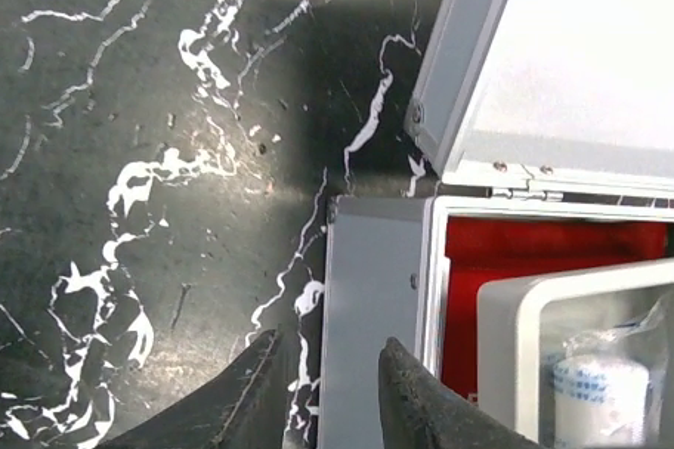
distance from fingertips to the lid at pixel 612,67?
18.1cm

